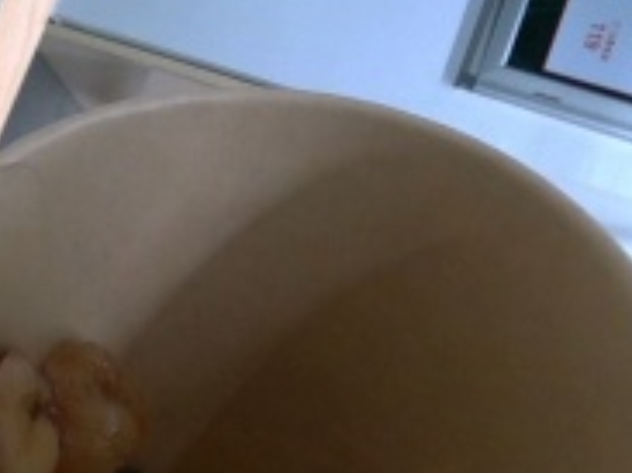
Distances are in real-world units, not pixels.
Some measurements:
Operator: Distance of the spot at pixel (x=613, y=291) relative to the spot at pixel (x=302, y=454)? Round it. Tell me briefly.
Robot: Just about 3 inches.
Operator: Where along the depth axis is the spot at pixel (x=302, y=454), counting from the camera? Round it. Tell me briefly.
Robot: 5 inches from the camera.
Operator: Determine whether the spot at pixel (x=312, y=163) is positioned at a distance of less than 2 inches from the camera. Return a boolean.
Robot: false
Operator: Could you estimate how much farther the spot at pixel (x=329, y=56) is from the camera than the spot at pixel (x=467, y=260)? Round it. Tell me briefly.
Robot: I'd say 56 inches.
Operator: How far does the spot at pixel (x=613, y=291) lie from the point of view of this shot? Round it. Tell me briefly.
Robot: 3 inches or so.
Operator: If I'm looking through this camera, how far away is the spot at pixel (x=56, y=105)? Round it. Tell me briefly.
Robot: Close to 73 inches.
